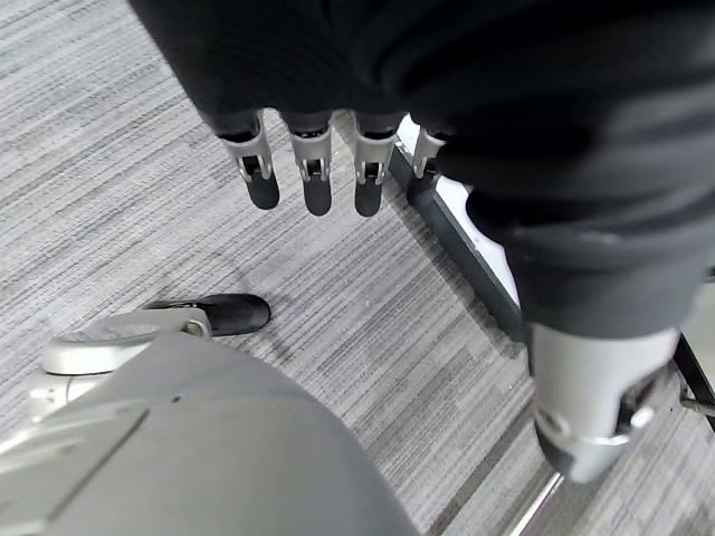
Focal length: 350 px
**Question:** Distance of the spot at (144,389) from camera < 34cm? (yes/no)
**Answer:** Yes

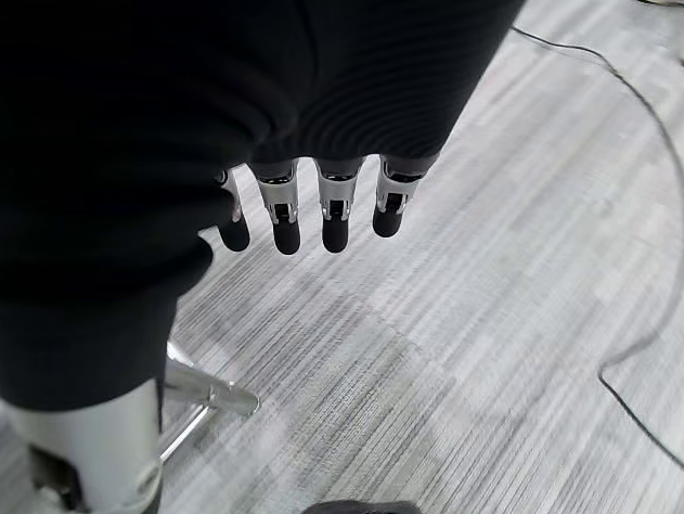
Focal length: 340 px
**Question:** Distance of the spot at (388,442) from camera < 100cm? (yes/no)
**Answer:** Yes

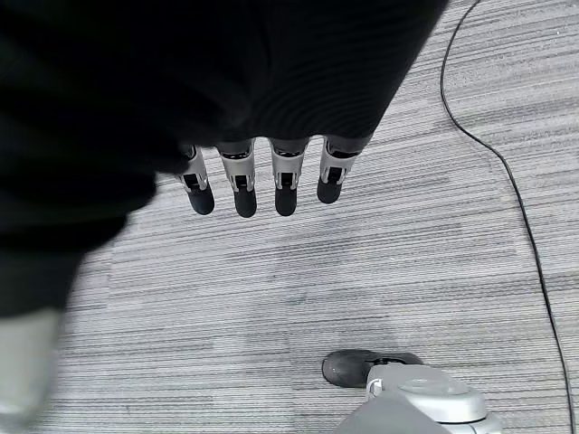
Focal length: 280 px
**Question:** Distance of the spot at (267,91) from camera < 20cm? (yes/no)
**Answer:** Yes

